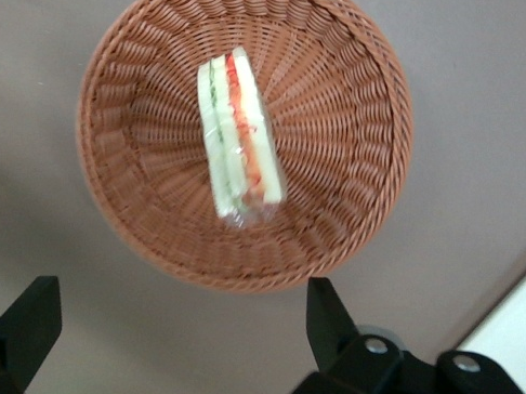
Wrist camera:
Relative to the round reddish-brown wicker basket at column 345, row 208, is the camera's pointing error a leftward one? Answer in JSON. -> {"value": "yes"}
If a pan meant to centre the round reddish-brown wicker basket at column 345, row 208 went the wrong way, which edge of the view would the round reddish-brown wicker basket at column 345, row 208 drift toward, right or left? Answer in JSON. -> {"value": "right"}
